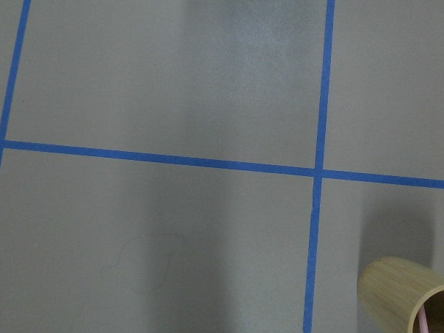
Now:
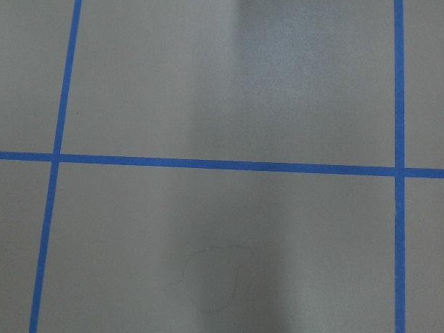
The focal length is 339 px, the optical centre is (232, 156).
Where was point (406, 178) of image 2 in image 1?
[323, 179]
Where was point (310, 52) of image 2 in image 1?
[248, 59]
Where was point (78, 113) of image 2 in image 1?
[24, 101]
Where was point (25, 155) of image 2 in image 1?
out of view
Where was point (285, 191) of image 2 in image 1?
[217, 185]
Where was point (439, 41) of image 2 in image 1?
[361, 58]
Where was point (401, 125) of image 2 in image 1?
[322, 131]
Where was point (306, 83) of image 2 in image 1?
[242, 88]
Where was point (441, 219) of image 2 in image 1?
[350, 216]
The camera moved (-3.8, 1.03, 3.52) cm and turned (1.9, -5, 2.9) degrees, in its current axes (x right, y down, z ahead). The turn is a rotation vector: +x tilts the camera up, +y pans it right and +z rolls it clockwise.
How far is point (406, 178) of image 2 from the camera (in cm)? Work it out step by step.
Match in image 1: (323, 179)
Lens distortion: small
Without the rotation = (323, 179) rotated by (-1.9, 5, -2.9) degrees = (357, 186)
Disparity in x = 357 - 406 = -49 px
Pixels from centre = 357 - 232 = 125 px
Depth = (focal length * move right - pixels from centre * move ahead) / disparity = (339 * (-3.8) - 125 * 3.52) / (-49) = (-1288.2 - 440) / (-49) = -1728.2 / (-49) = 35.3 cm
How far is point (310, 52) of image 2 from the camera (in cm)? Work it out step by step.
Match in image 1: (248, 59)
Lens distortion: small
Without the rotation = (248, 59) rotated by (-1.9, 5, -2.9) degrees = (273, 69)
Disparity in x = 273 - 310 = -37 px
Pixels from centre = 273 - 232 = 41 px
Depth = (focal length * move right - pixels from centre * move ahead) / disparity = (339 * (-3.8) - 41 * 3.52) / (-37) = (-1288.2 - 144.32) / (-37) = -1432.52 / (-37) = 38.7 cm
